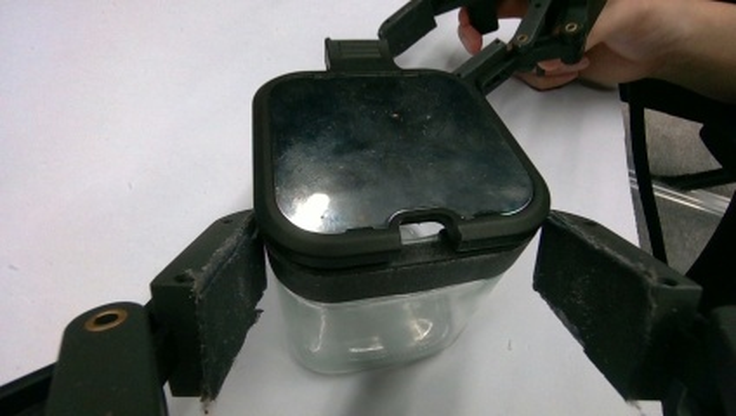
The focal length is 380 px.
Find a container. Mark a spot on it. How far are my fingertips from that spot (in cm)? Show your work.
Where the fingertips would meet: at (400, 233), depth ≈ 11.4 cm
Container: at (389, 158), depth ≈ 10.3 cm
Forward = object depth − fingertip depth = 10.3 − 11.4 = -1.1 cm
Right of the fingertips ≈ -0.4 cm
Down from the fingertips ≈ -2.1 cm
Straight-line distance = √(forward² + right² + down²) = √((-1.1)² + (-0.4)² + (-2.1)²) = 2.4 cm
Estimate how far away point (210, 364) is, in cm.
7.0
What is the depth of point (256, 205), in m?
0.077
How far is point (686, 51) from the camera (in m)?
0.236
